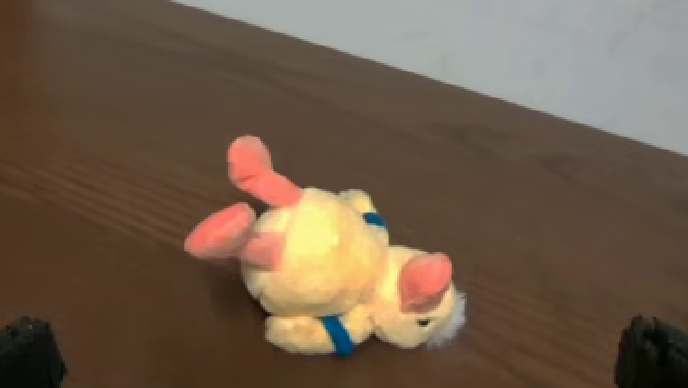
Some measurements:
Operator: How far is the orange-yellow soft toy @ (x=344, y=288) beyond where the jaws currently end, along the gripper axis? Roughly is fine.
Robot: Approximately 15 cm
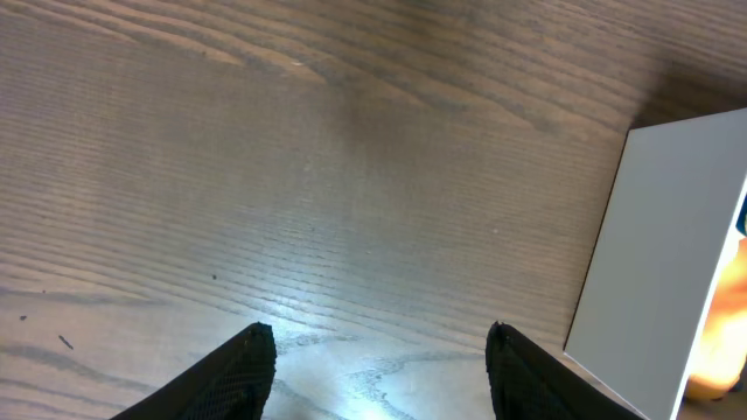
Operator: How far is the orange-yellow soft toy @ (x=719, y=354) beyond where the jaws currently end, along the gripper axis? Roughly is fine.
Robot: Approximately 13 cm
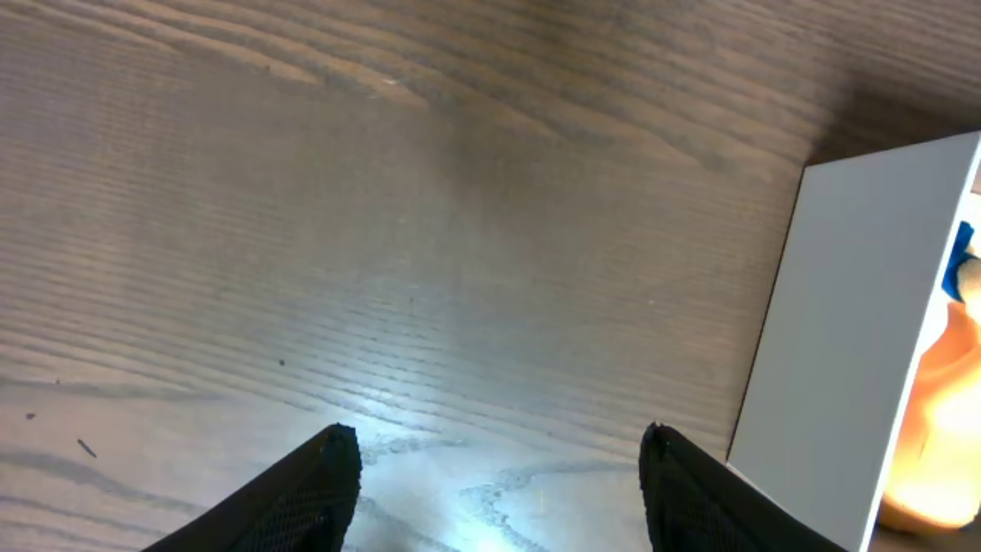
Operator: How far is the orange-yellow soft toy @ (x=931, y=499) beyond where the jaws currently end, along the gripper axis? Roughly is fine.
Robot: Approximately 13 cm
